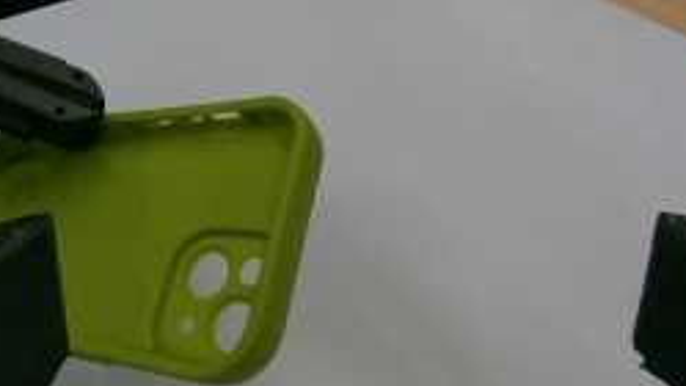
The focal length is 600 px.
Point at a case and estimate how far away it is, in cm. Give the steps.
Position in the image: (155, 235)
Edge pixels: (88, 356), (144, 112)
Size in pixels = √((144 - 88)² + (356 - 112)²) = 250 px
Real size ≈ 7.5 cm
Depth = focal length · real size / size in pixels = 600 · 7.5 / 250 = 18.0 cm
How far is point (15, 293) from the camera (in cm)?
7.8
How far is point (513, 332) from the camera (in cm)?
25.7
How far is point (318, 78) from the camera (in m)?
0.400
